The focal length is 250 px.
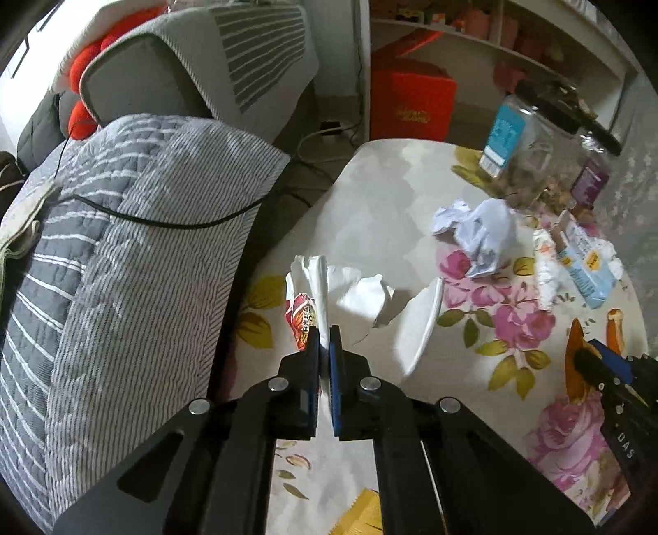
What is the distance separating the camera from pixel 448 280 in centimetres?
22.3

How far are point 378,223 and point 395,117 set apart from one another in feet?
2.030

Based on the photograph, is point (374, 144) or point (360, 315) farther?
point (374, 144)

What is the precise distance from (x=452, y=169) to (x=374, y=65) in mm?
588

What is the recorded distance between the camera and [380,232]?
0.261m

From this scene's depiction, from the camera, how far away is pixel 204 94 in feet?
0.743

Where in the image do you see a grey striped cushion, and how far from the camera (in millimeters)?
(123, 268), 130 millimeters

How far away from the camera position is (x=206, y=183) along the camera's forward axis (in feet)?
0.634

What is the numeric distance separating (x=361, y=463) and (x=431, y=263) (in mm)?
191

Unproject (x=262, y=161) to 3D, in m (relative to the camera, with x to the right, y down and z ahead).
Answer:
(-0.064, -0.114, 0.240)

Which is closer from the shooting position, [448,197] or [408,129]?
[448,197]

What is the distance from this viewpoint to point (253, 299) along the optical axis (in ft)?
0.759

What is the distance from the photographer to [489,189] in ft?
0.915

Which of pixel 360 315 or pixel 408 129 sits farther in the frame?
pixel 408 129

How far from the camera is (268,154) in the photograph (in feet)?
0.809

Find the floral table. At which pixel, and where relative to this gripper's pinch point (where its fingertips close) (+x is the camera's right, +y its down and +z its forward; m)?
(370, 198), offset (0.056, -0.123, 0.159)

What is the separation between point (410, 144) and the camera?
336 millimetres

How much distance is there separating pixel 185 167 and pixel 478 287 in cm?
29.3

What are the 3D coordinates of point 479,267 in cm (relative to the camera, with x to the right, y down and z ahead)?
(14.1, -0.4, 19.9)
